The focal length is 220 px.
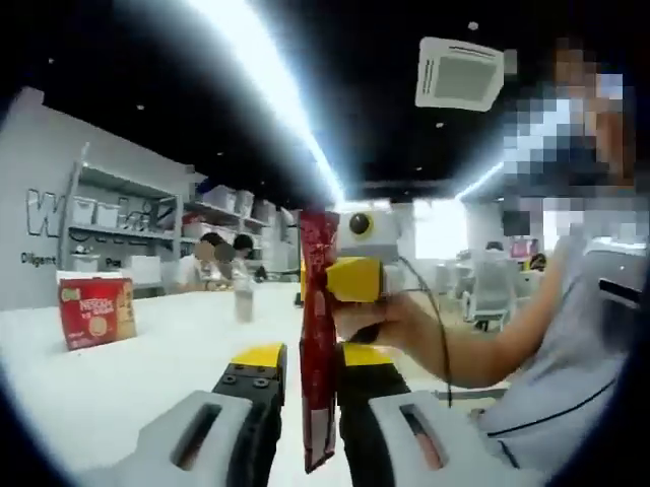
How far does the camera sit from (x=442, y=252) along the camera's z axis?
4.510 meters

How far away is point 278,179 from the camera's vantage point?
13.717 feet

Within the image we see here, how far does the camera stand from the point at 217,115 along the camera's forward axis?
6.771 ft

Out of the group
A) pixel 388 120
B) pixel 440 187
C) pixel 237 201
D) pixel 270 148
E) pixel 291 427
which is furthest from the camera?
pixel 440 187

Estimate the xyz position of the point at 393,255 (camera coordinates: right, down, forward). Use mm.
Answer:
(78, 9, 213)

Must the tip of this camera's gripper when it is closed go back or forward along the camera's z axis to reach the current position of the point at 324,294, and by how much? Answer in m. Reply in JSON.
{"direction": "back", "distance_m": 0.025}

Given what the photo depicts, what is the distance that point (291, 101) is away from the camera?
6.019 feet

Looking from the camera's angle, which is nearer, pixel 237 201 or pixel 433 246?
pixel 237 201

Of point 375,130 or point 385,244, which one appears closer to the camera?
point 385,244

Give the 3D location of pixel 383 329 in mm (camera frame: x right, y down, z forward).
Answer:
(72, 91, 215)

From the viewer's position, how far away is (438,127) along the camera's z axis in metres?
2.282

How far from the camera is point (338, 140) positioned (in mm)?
2916

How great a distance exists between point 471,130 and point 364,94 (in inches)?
66.79

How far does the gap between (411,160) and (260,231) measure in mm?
3424

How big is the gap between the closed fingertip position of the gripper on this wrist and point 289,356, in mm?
371

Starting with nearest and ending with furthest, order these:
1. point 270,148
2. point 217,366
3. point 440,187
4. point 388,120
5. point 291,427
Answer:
1. point 291,427
2. point 217,366
3. point 388,120
4. point 270,148
5. point 440,187

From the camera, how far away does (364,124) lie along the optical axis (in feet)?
8.148

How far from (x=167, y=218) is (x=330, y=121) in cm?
262.6

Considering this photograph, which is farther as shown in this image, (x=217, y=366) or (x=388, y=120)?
(x=388, y=120)

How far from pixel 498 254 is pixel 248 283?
178.1 cm

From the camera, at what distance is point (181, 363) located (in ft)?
1.077

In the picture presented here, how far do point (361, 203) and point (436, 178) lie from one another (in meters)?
1.954

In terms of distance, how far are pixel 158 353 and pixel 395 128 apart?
10.498 feet

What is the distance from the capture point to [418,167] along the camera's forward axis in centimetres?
363.6

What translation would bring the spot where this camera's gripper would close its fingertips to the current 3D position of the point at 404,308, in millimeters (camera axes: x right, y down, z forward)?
(96, 18, 88)

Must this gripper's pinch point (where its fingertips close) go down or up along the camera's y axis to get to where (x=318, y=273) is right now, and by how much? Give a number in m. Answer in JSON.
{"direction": "up", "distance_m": 0.037}

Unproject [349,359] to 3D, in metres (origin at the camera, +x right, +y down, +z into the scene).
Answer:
(0.014, 0.051, 0.086)
